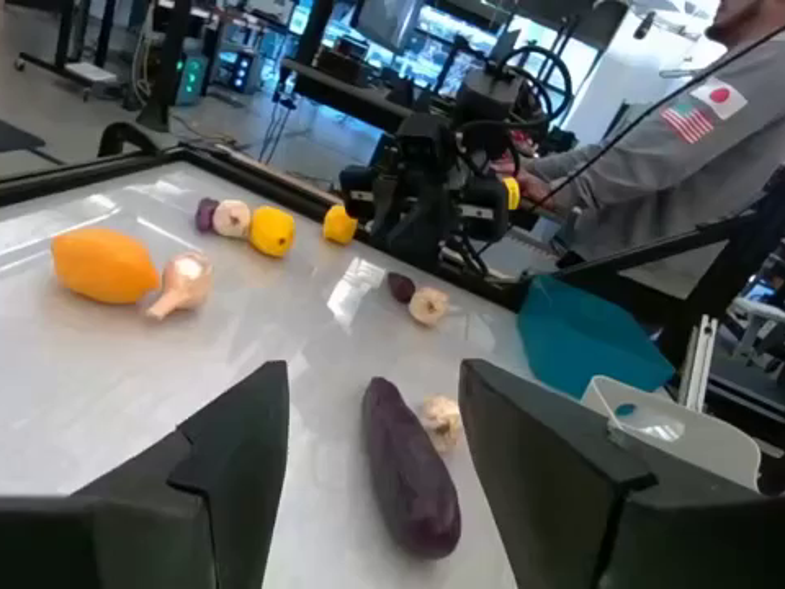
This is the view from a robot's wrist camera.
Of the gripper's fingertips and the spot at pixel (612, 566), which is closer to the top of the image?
The gripper's fingertips.
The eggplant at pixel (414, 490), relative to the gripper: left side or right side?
Right.
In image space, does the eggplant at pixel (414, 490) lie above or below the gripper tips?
Below.
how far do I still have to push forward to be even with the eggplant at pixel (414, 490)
About 136 mm.
